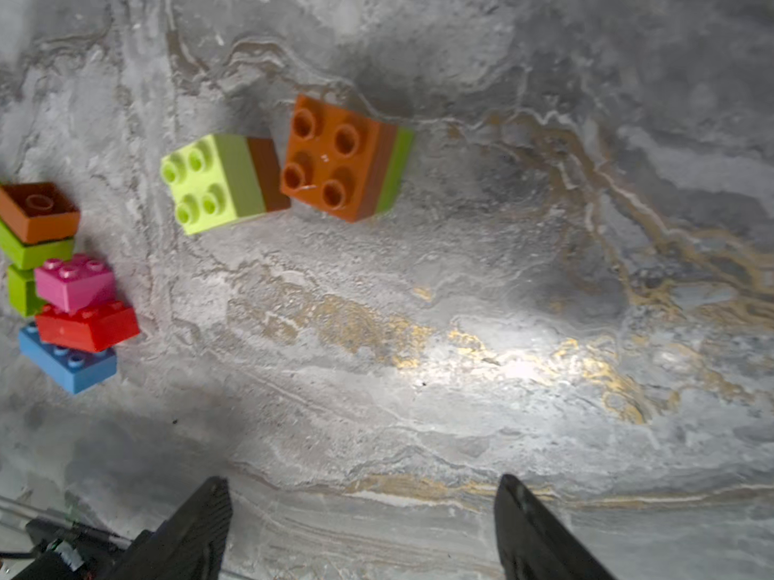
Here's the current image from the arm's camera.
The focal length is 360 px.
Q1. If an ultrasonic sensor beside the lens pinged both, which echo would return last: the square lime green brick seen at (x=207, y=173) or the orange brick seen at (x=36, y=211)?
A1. the orange brick

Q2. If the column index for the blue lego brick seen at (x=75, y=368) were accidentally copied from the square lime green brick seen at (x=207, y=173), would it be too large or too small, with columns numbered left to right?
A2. too large

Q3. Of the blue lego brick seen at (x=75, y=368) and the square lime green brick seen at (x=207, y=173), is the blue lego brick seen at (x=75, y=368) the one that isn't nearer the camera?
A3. yes

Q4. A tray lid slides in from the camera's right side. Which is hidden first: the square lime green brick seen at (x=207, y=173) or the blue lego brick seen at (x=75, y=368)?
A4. the square lime green brick

